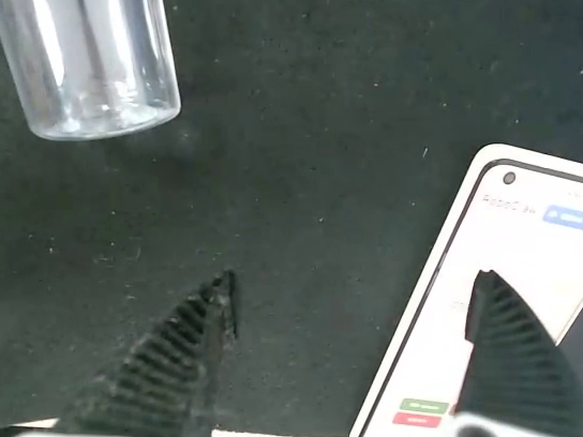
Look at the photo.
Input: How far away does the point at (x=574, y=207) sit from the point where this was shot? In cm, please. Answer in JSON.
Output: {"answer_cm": 19.2}
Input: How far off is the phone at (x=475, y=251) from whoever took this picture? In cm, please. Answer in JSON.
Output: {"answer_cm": 19.7}
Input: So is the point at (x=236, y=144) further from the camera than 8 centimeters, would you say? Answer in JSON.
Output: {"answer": true}
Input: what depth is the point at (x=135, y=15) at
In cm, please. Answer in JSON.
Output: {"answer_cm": 12.1}
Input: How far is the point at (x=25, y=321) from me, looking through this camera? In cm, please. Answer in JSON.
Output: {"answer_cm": 19.4}
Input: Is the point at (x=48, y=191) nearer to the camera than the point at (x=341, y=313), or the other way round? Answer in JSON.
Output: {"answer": "point at (x=48, y=191)"}
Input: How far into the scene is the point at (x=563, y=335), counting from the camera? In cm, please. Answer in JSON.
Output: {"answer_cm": 22.1}
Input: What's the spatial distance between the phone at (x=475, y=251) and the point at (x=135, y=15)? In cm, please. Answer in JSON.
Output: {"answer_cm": 15.0}
